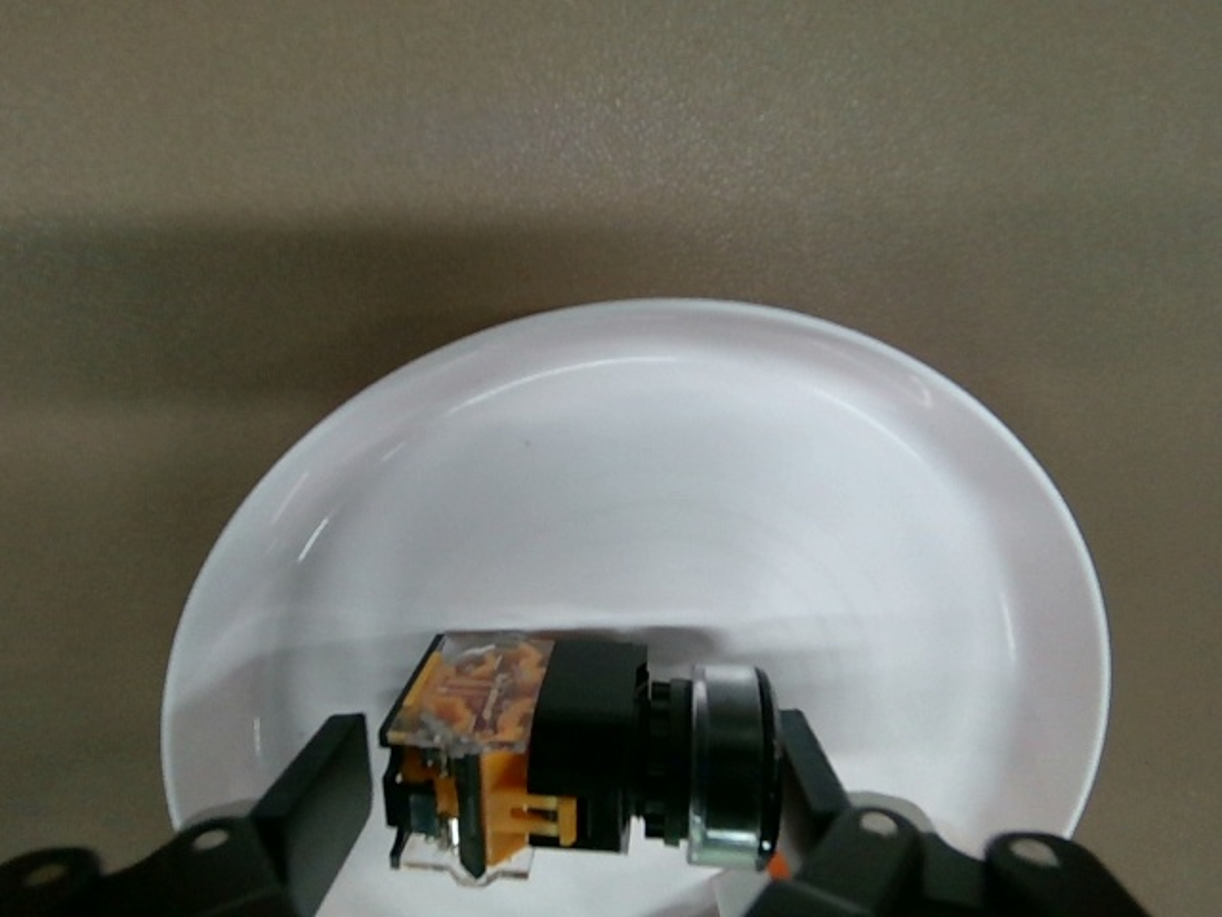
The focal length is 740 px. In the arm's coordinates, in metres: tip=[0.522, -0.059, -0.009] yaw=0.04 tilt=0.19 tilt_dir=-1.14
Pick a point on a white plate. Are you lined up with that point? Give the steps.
White plate: pixel (631, 478)
Going straight down, the gripper lands at: (566, 730)
Gap right in the picture ≈ 0.014 m
Gap up in the picture ≈ 0.060 m
Picture right, in the arm's axes = (cos(yaw), sin(yaw)) = (cos(0.04), sin(0.04)) = (0.999, 0.040)
Picture up, in the arm's axes = (-sin(yaw), cos(yaw)) = (-0.040, 0.999)
Move = gap right × picture right + gap up × picture up = 0.014 × (0.999, 0.040) + 0.060 × (-0.040, 0.999) = (0.012, 0.060) m
Goal = tip + move = (0.522, -0.059) + (0.012, 0.060) = (0.534, 0.001) m
Distance to move = √(0.012² + 0.060²) = 0.061 m
Lined up (within 0.02 m)? 0.061 ≥ 0.02, so no
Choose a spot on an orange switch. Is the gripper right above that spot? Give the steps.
Orange switch: pixel (573, 755)
Going straight down, the gripper lands at: (566, 730)
Gap right in the picture ≈ 0.002 m
Gap up in the picture ≈ 0.023 m, ignoring height (the point only appears below the landing spot because of the viewpoint)
Picture right, in the arm's axes = (cos(yaw), sin(yaw)) = (cos(0.04), sin(0.04)) = (0.999, 0.040)
Picture up, in the arm's axes = (-sin(yaw), cos(yaw)) = (-0.040, 0.999)
Move = gap right × picture right + gap up × picture up = 0.002 × (0.999, 0.040) + 0.023 × (-0.040, 0.999) = (0.001, 0.023) m
Goal = tip + move = (0.522, -0.059) + (0.001, 0.023) = (0.523, -0.036) m
Distance to move = √(0.001² + 0.023²) = 0.023 m
Lined up (within 0.02 m)? 0.023 ≥ 0.02, so no
